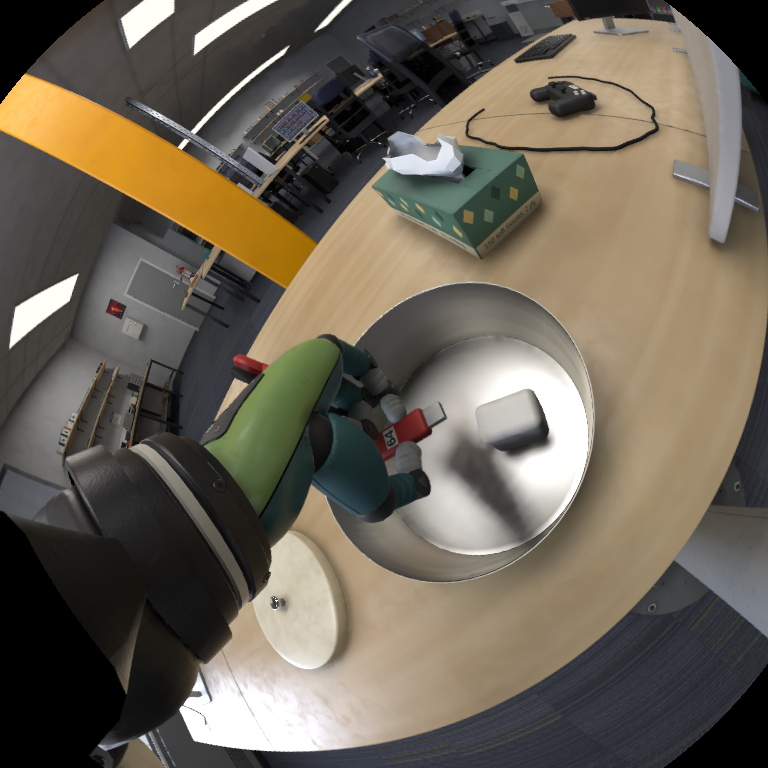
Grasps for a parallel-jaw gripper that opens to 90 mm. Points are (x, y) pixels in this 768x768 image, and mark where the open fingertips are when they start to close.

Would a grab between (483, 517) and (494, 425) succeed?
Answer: No

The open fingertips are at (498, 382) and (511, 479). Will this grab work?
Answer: Yes

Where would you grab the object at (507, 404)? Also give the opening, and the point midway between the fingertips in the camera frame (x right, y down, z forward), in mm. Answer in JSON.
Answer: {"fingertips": [[491, 382], [544, 471]], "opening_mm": 80, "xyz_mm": [96, 29, 190]}

